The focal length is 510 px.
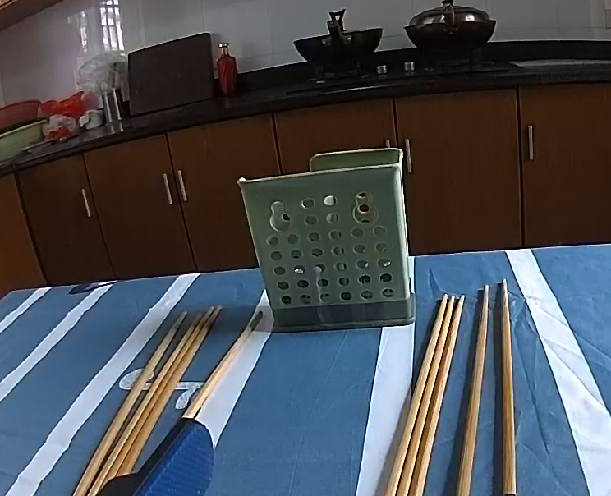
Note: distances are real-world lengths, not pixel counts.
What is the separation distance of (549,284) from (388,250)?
16.9 cm

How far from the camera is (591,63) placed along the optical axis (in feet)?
5.547

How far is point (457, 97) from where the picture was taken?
4.540ft

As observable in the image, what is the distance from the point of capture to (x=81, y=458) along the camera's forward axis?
0.326 m

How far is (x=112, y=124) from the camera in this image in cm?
202.6

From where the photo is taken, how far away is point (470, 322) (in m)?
0.401

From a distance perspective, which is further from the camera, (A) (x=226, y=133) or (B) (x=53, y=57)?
(B) (x=53, y=57)

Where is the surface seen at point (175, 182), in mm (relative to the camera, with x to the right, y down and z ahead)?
(-442, -217, 1659)

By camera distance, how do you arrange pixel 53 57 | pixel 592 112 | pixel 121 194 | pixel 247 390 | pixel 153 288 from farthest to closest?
pixel 53 57 > pixel 121 194 > pixel 592 112 > pixel 153 288 > pixel 247 390

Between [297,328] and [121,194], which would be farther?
[121,194]

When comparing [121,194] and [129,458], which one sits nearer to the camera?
[129,458]

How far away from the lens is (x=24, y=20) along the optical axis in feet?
7.013

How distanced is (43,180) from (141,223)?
1.573 ft

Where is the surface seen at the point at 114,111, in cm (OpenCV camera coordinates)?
(-87.6, -60.1, 210.6)

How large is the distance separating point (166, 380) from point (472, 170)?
1.269 meters

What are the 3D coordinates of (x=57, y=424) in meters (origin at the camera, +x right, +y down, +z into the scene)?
(-0.214, 0.138, 0.368)

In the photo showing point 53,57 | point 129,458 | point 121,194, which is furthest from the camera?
point 53,57

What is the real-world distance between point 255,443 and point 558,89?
4.544ft

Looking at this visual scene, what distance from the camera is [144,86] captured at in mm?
2056

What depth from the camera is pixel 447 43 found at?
4.983 ft

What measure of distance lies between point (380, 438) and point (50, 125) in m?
2.283

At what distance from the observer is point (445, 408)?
31.0 cm
